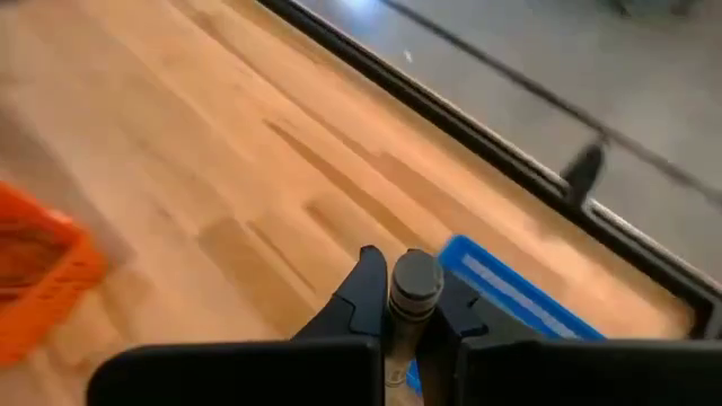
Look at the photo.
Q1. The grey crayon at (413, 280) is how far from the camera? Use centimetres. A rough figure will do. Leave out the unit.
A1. 7

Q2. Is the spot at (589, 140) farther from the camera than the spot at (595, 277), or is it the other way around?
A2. spot at (589, 140)

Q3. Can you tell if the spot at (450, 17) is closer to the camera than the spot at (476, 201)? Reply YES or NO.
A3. NO.

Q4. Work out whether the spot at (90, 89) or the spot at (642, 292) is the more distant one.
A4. spot at (90, 89)

